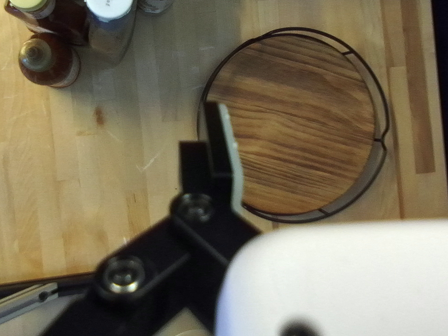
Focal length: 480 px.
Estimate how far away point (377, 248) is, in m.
0.076
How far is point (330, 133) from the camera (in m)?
0.612
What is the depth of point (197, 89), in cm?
62.4
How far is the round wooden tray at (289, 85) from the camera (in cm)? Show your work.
Real size ≈ 24.5 cm
Opposite edges: (268, 36), (333, 212)
Apparent size = √((333 - 268)² + (212 - 36)²) = 188 px
Distance = focal length × real size / apparent size = 480 × 24.5 / 188 = 62.6 cm
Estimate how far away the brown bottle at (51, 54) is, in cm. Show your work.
Real size ≈ 5.1 cm
Opposite edges: (41, 84), (57, 37)
Apparent size = √((57 - 41)² + (84 - 37)²) = 50 px
Distance = focal length × real size / apparent size = 480 × 5.1 / 50 = 49.0 cm
